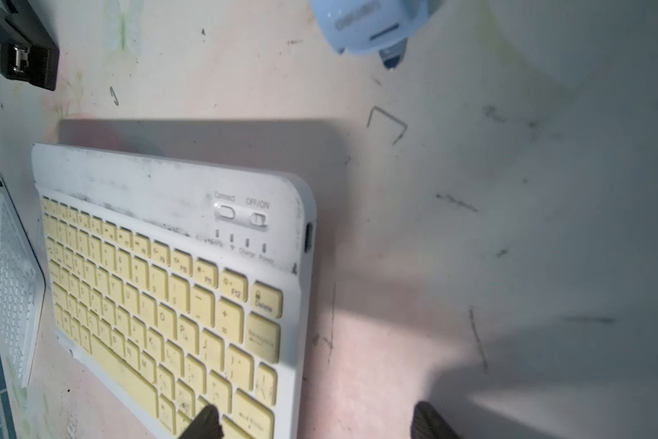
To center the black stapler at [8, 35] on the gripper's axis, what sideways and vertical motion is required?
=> Left by 19.8 centimetres / up by 11.4 centimetres
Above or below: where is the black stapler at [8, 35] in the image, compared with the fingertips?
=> Above
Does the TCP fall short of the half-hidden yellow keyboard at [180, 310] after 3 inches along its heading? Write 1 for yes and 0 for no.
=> 0
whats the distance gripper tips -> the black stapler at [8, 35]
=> Approximately 28.4 centimetres
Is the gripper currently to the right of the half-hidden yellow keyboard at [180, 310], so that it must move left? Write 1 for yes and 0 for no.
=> 1
